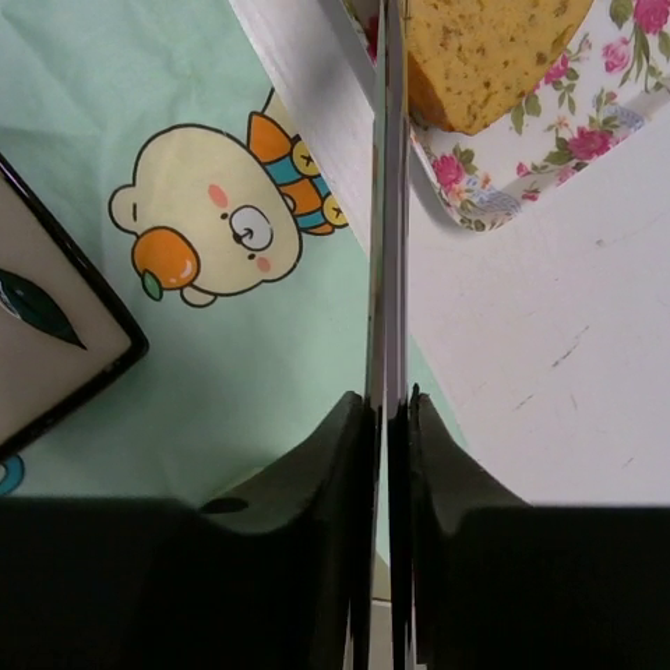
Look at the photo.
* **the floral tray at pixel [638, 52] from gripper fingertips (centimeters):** 25.5
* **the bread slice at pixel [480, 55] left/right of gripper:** right
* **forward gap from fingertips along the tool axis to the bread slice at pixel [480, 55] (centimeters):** 14.2
